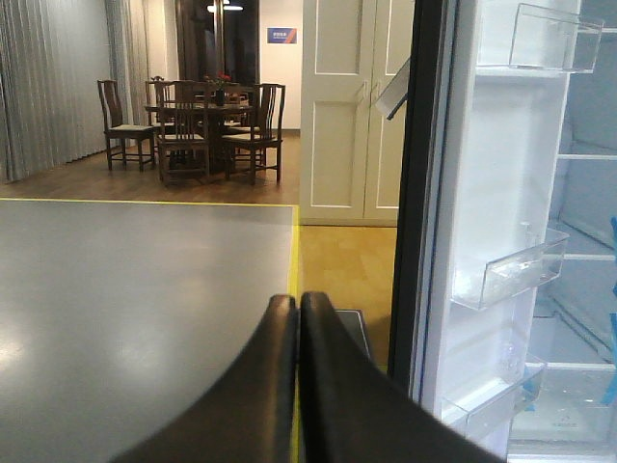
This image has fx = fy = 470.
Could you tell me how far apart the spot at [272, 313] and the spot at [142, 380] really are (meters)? 1.79 metres
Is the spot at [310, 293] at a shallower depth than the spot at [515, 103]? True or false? True
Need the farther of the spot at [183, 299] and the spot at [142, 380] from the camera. The spot at [183, 299]
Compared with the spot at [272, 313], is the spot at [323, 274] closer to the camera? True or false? False
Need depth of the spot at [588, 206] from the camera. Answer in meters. 1.38 metres
